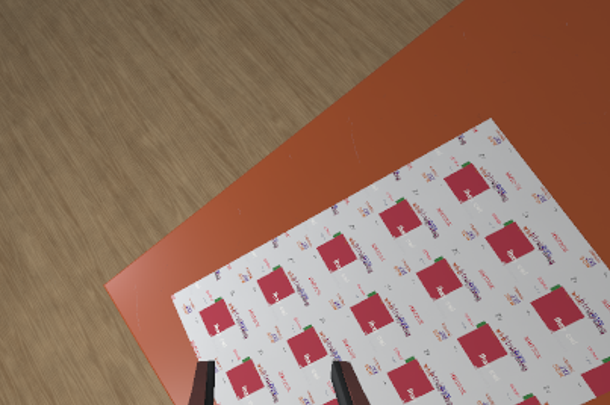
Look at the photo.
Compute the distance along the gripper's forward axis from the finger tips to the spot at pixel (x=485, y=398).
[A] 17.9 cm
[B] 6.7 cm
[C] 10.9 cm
A
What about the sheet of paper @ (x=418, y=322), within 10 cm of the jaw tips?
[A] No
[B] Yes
A
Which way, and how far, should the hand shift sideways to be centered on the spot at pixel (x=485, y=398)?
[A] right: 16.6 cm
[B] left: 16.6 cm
A
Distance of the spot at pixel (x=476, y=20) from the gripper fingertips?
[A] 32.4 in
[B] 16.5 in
B
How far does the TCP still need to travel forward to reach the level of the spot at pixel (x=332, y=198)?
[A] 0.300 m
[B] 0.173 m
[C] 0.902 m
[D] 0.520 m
A
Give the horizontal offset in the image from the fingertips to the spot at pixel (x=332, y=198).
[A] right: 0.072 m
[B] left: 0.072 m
A
